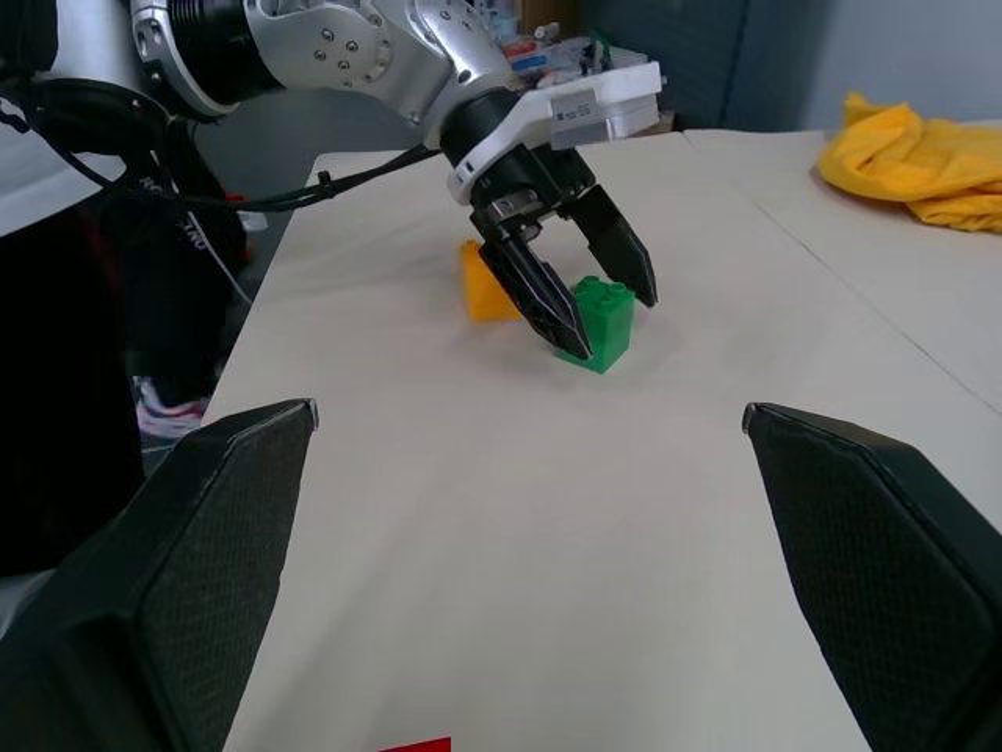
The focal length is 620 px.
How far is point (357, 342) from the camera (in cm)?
35.9
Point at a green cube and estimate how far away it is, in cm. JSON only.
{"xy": [606, 304], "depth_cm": 30.8}
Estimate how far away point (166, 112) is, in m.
0.32
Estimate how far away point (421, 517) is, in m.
0.25
